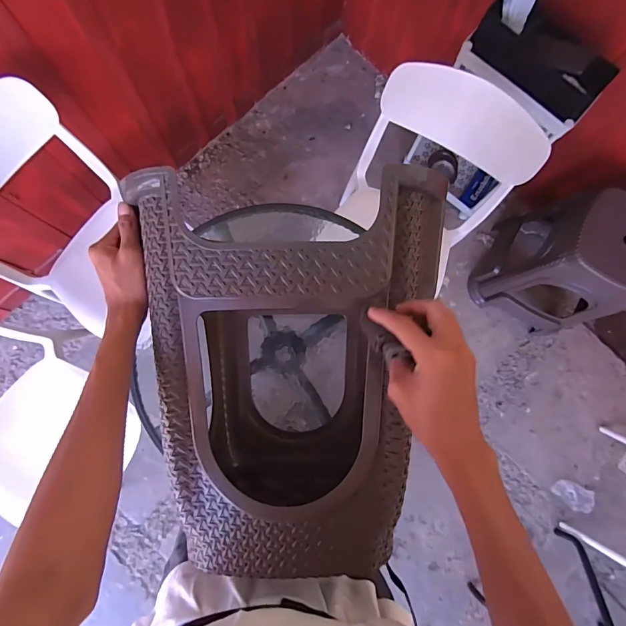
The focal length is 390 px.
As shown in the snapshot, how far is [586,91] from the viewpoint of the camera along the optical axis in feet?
3.156

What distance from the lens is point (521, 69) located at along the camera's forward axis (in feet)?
3.252

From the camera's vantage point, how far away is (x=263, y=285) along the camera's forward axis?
39.5cm

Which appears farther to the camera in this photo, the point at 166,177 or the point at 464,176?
the point at 464,176

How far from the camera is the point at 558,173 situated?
1.375m

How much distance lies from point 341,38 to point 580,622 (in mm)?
2407

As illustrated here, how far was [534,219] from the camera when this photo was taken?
4.995 ft

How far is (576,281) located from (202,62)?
1337 millimetres

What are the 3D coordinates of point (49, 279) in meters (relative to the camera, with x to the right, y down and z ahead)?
(-0.682, -0.086, 1.001)

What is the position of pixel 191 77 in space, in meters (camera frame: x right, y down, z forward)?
(-0.387, -0.750, 1.229)

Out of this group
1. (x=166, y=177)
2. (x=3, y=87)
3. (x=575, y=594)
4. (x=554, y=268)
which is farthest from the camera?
(x=575, y=594)

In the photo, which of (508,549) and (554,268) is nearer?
(508,549)

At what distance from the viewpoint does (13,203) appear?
1.054 m

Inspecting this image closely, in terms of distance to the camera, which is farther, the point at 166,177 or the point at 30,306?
the point at 30,306

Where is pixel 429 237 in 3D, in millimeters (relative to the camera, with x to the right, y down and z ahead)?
(139, -90, 462)

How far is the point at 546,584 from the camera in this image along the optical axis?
32.3cm

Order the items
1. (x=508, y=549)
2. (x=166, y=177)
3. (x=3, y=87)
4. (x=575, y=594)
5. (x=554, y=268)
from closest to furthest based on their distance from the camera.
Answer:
(x=508, y=549)
(x=166, y=177)
(x=3, y=87)
(x=554, y=268)
(x=575, y=594)

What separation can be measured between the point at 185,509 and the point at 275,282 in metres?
0.284

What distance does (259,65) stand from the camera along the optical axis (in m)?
1.425

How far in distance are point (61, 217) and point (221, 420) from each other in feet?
3.313

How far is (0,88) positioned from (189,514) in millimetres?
863

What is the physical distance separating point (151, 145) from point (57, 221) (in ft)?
1.305

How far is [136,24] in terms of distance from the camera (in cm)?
95.1
